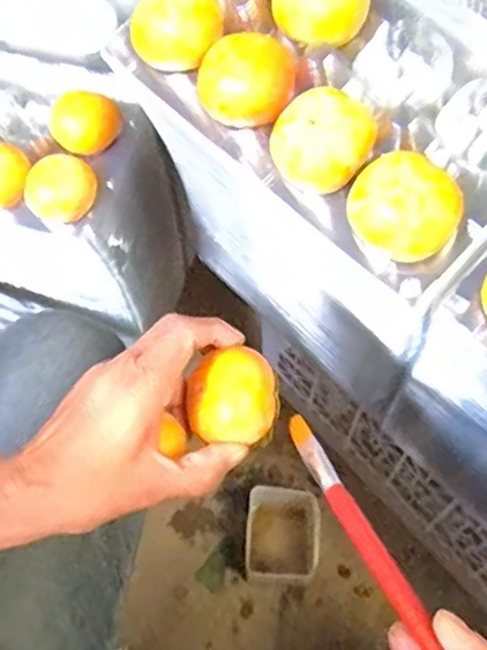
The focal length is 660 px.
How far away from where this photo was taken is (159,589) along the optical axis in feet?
2.399

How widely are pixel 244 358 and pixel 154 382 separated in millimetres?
52

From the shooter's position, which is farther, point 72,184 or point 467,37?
point 72,184

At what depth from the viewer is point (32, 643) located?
1.349 feet

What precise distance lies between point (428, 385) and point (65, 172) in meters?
0.327

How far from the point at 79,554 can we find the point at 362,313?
10.27 inches

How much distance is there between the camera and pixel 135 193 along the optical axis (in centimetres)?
61.4

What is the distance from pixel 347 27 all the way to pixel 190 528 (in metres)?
0.577

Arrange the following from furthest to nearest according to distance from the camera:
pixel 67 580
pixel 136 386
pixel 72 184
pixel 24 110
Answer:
pixel 24 110, pixel 72 184, pixel 67 580, pixel 136 386

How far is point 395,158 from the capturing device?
0.329 m

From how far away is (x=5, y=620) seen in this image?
40.9 centimetres

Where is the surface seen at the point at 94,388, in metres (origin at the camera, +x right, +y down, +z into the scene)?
(-0.078, 0.033, 0.353)

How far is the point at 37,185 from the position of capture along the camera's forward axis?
530 millimetres

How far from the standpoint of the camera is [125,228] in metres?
0.615

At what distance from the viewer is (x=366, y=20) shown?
0.370 meters

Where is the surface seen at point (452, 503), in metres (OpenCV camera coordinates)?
(0.207, 0.176, 0.658)

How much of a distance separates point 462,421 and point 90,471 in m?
0.297

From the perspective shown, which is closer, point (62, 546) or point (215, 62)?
point (215, 62)

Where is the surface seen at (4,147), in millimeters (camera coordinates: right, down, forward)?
(-198, -147, 548)

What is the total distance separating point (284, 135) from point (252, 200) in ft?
0.757

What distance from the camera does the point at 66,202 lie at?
1.745 ft

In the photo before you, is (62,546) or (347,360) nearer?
(62,546)

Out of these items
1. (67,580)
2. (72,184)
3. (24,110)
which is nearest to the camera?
(67,580)
